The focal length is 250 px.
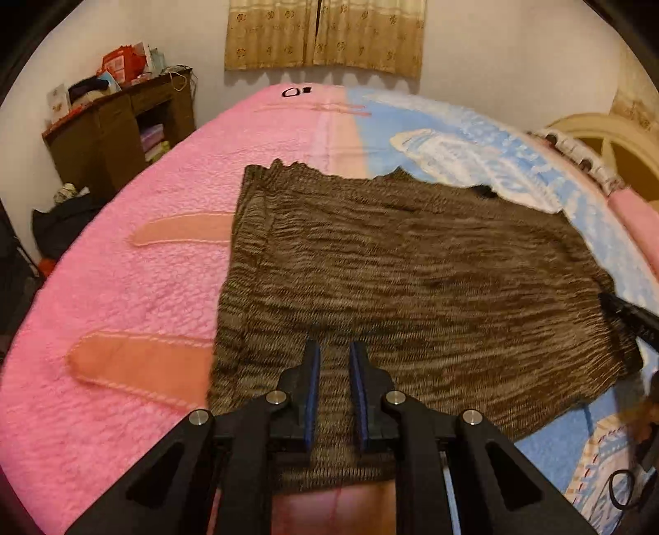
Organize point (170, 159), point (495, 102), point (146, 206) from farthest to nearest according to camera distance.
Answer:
1. point (495, 102)
2. point (170, 159)
3. point (146, 206)

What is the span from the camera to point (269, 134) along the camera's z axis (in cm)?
32.6

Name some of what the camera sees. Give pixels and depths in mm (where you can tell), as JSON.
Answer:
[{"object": "brown striped knit garment", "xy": [411, 267], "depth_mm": 157}, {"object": "pink blanket", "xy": [123, 288], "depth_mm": 134}, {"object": "cluttered wooden desk", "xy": [111, 127]}]

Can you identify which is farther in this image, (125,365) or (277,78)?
(277,78)

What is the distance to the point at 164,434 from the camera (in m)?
0.084

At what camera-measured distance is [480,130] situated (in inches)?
22.15

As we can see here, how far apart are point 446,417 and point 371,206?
16.7 cm

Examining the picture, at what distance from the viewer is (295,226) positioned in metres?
0.159

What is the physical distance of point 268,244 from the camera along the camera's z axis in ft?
0.474

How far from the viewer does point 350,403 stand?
9.9 centimetres

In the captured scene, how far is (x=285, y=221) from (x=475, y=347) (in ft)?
0.464

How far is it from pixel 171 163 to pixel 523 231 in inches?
17.03

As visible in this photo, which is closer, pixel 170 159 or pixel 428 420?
pixel 428 420

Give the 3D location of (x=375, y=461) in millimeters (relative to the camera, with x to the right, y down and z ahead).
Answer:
(17, 70, 81)

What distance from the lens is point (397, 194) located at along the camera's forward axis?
0.701ft

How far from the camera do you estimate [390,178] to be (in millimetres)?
237

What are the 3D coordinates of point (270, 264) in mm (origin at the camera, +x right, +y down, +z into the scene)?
(-33, -10, 133)

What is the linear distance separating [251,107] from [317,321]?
0.621 m
